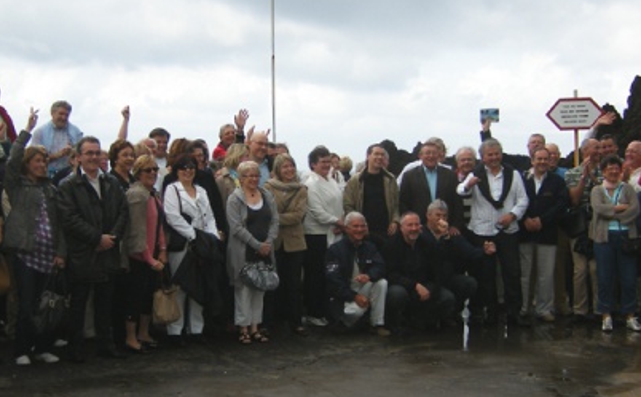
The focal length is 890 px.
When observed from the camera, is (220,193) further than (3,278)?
Yes

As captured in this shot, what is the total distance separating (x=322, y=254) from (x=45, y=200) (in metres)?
3.81

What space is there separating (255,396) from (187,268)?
239 centimetres

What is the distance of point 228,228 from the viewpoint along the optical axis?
34.2 ft

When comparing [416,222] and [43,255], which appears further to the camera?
[416,222]

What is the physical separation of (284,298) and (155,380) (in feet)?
10.7

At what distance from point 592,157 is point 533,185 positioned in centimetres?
95

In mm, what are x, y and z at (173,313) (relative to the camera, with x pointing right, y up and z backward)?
(-1588, -1236, -9517)

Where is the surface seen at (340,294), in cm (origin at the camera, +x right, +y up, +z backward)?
(24, -115, -1072)

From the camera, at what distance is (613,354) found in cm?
974

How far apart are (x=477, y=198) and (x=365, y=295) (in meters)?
2.02

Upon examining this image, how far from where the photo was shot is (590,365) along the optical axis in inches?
361

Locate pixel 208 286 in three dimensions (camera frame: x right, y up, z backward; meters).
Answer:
(-1.26, -0.98, -9.92)

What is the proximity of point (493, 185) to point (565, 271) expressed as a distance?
1731mm

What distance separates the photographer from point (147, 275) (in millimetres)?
9564

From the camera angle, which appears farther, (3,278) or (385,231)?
(385,231)

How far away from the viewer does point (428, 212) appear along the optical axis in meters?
11.3

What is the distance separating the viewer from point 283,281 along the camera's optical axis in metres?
10.9

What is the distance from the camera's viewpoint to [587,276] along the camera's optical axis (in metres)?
11.7

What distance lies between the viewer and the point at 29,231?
28.3ft

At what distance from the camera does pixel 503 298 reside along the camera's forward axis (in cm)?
1189
